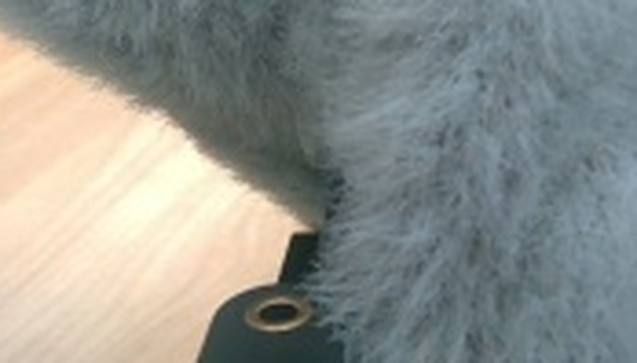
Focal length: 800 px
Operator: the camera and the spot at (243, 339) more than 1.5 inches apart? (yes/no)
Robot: Yes
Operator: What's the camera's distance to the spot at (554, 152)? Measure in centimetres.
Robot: 8 centimetres
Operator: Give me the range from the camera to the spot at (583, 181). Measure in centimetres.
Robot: 8 centimetres
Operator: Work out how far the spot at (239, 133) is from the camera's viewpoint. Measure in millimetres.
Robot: 105 millimetres
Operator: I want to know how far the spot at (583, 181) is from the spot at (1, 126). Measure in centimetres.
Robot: 31 centimetres
